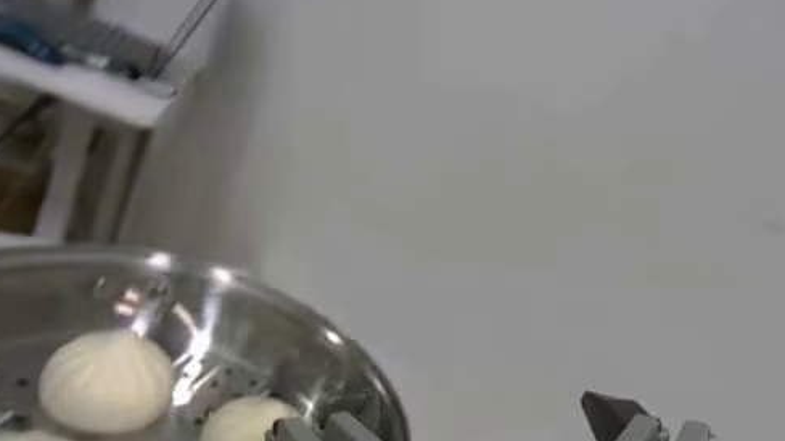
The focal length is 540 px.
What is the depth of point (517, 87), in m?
0.585
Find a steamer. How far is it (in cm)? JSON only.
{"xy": [263, 319], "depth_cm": 46.2}
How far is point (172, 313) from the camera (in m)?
0.438
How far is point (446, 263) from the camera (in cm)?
64.3
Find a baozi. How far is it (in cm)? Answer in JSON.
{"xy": [106, 379], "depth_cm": 34.3}
